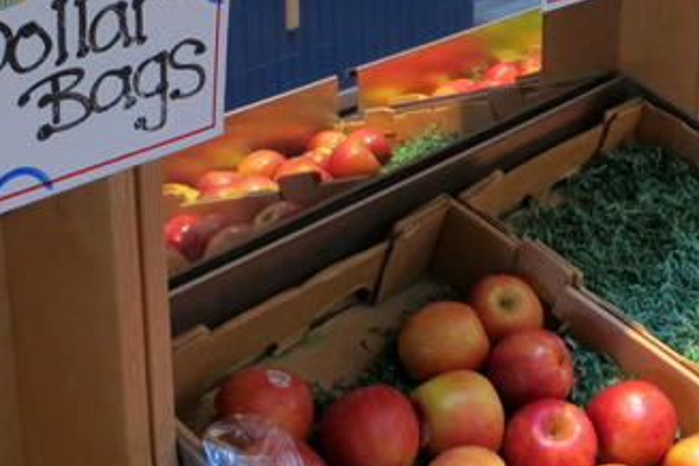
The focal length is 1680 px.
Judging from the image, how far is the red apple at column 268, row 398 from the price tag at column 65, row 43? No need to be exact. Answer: ~0.4 meters
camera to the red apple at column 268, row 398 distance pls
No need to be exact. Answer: ~1.4 meters
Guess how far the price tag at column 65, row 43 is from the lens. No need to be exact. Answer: ~1.0 meters
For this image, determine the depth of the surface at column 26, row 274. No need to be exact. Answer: ~1.2 meters
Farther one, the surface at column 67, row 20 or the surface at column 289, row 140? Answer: the surface at column 289, row 140
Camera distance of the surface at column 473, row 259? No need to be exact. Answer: ~1.6 meters
